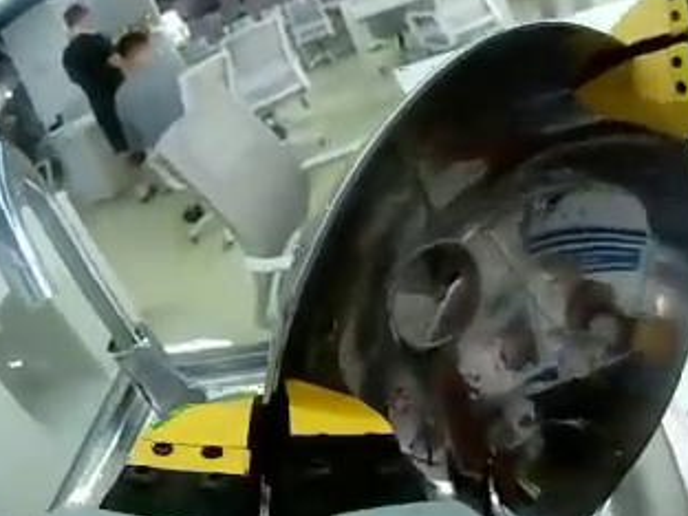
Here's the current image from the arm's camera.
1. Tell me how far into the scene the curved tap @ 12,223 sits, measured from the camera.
0.18 metres
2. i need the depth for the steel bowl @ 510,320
0.17 metres
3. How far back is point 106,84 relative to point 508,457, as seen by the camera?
2.46 metres
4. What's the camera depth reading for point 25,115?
3.83 metres
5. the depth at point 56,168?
3.56 metres
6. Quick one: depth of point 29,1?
3.39 metres
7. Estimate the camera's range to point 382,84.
3.92 metres
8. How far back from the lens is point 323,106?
3.99 metres
